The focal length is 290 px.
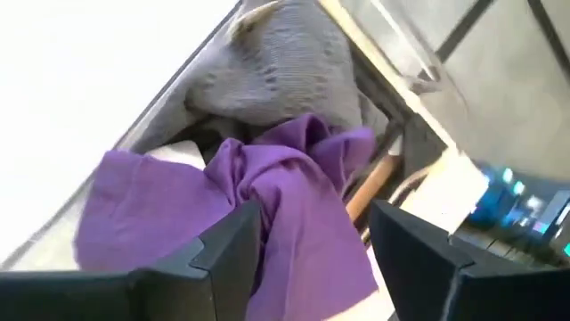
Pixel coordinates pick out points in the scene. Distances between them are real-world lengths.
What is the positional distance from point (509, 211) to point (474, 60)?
2.321 feet

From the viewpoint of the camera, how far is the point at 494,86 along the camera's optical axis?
141.3cm

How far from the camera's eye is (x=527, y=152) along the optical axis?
1607mm

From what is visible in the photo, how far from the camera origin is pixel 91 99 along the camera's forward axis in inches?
8.39

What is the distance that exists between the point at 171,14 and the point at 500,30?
1650mm

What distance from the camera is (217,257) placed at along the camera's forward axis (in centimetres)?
6.2

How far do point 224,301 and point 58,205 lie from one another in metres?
0.23

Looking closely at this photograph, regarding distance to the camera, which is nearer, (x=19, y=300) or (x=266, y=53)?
(x=19, y=300)

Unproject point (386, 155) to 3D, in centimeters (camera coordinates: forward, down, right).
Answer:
(30.0, -0.5, 10.2)

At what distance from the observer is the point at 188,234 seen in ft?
0.49

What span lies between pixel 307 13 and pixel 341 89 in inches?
1.86

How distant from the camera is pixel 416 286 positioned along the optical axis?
0.07 meters

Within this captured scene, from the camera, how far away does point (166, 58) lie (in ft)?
0.73

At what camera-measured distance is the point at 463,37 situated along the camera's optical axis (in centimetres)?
127.7

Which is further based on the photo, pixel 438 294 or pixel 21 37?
pixel 21 37

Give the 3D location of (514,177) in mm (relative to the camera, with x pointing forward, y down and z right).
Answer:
(1296, 79, 1024)

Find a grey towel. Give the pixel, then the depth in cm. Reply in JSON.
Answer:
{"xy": [277, 62], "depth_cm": 16.3}

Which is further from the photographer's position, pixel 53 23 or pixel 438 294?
pixel 53 23

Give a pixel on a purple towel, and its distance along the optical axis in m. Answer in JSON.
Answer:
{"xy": [268, 205], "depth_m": 0.134}
